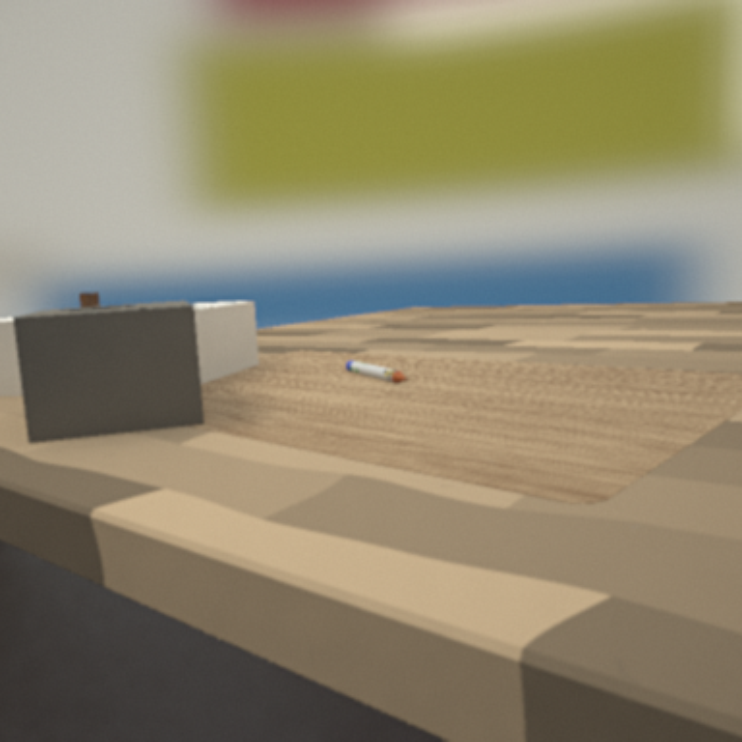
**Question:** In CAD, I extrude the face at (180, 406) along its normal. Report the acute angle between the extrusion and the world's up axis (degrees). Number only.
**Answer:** 90

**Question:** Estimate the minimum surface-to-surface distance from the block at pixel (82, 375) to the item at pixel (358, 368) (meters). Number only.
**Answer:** 0.128

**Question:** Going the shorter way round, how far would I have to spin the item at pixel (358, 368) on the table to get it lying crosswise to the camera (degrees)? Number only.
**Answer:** 63

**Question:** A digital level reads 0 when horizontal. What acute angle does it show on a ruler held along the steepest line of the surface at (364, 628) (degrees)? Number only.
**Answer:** 90

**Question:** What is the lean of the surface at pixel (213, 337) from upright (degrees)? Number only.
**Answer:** 0

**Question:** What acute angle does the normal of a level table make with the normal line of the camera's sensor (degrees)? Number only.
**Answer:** 82

